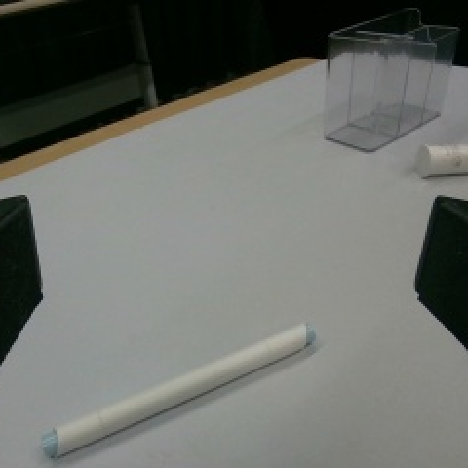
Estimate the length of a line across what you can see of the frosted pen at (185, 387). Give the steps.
Physical span ≈ 14.6 cm
Edge pixels: (43, 448), (312, 334)
Apparent span = sqrt((312 - 43)^2 + (448 - 334)^2) = 292 px
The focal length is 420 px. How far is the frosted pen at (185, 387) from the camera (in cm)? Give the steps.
Depth = focal length * physical span / apparent span = 420 * 14.6 / 292 = 21.0 cm
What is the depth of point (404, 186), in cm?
35.2
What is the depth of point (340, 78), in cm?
39.7
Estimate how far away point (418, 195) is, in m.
0.34
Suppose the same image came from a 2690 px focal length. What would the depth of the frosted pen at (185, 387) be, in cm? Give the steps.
Depth = focal length * physical span / apparent span = 2690 * 14.6 / 292 = 134.5 cm
